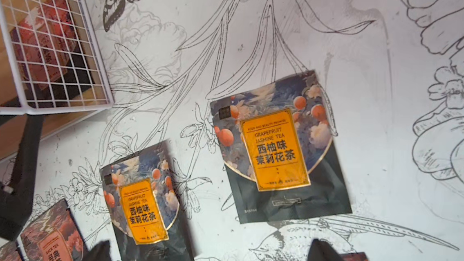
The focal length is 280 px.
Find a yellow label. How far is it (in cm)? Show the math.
Location: (270, 131)
Opposite edges: (250, 160), (299, 146)
Apparent span = √((299 − 250)² + (160 − 146)²) = 51 px
Real span ≈ 3.6 cm
Depth = focal length × real span / apparent span = 280 × 3.6 / 51 = 19.8 cm
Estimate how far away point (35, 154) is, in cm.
17.7
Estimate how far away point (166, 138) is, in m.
0.23
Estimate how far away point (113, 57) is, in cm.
25.1
